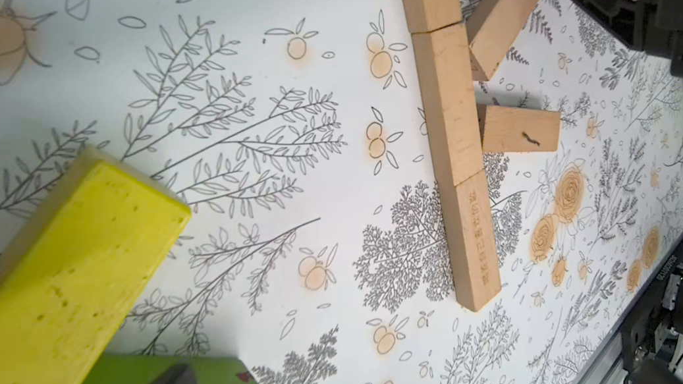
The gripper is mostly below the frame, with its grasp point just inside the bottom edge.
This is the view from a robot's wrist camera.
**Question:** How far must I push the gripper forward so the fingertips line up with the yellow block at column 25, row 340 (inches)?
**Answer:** ~0.5 in.

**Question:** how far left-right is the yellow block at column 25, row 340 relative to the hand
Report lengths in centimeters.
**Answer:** Left: 9.4 cm.

